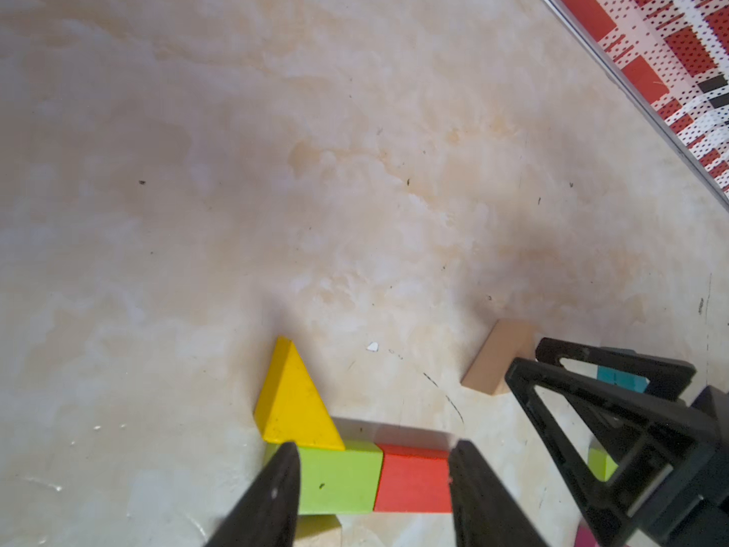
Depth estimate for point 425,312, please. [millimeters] 223 millimeters.
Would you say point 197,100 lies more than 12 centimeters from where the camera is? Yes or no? Yes.
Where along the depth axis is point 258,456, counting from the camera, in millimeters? Roughly 175 millimeters.
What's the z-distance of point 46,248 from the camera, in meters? Depth: 0.144 meters.
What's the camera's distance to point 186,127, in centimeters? Around 16.8 centimeters.
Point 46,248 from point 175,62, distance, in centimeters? About 9.8 centimeters.
